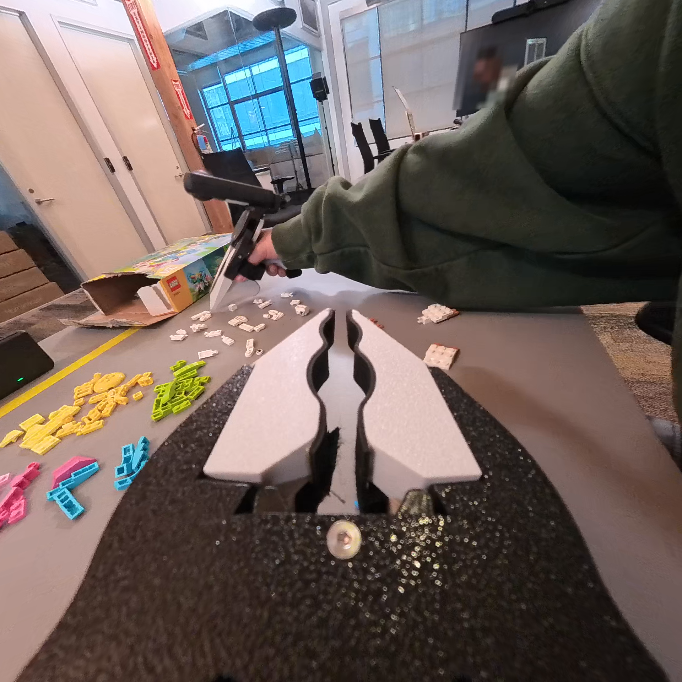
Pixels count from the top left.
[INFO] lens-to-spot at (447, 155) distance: 25.7 cm
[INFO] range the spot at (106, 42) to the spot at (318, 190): 525.7 cm
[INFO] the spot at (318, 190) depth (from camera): 36.0 cm
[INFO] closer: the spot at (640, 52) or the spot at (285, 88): the spot at (640, 52)
